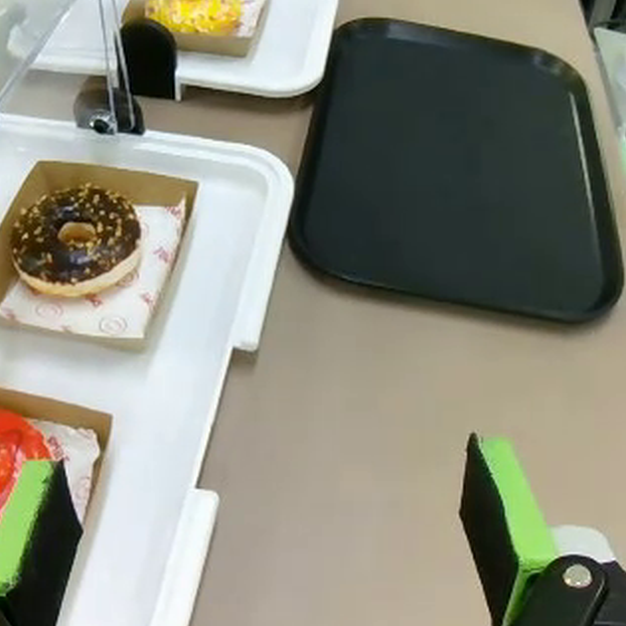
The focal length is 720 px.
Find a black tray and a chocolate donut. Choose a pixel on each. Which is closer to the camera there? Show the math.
Black tray: pixel (454, 177), depth: about 58.0 cm
Chocolate donut: pixel (78, 239), depth: about 49.3 cm
Comparison: 49.3 < 58.0
Answer: chocolate donut
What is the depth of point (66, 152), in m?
0.575
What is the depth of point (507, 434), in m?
0.440
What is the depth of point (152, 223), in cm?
53.6
